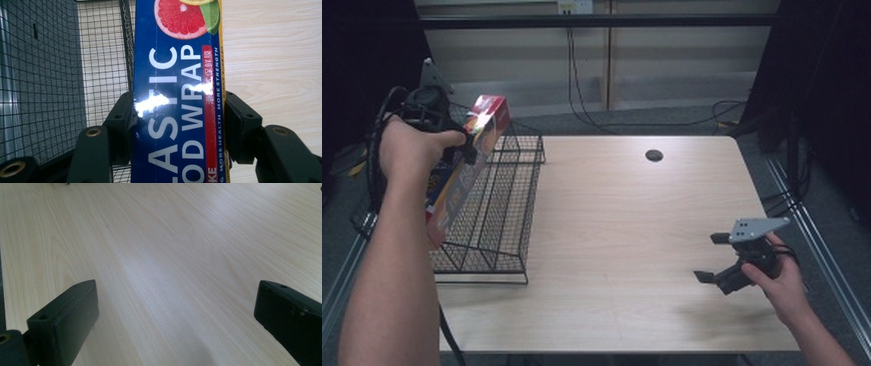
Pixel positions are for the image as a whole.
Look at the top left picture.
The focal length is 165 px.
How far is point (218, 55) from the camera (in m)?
0.085
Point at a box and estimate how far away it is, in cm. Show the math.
Position in the image: (179, 94)
Opposite edges: (133, 91), (222, 91)
Span in the image = 222 - 133 = 89 px
Physical span ≈ 4.6 cm
Distance from the camera = focal length · physical span / span in the image = 165 · 4.6 / 89 = 8.5 cm
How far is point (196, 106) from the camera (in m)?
0.081
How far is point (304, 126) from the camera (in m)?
0.376
